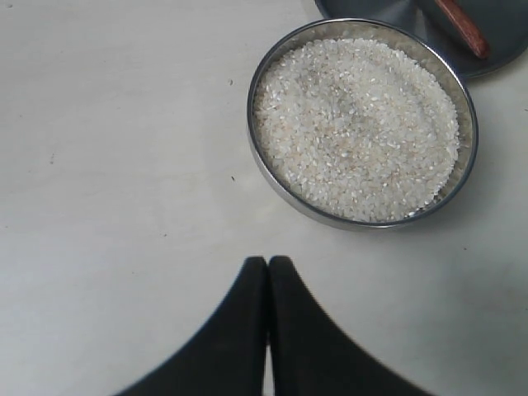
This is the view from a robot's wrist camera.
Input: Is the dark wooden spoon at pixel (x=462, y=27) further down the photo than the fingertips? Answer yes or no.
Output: No
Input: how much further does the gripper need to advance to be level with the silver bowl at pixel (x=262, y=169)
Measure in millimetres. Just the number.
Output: 117
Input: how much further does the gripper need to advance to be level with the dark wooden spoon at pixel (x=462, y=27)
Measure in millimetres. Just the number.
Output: 255
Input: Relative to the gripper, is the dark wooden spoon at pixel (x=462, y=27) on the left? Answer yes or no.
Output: No
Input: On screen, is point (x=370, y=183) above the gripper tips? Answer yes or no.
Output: Yes
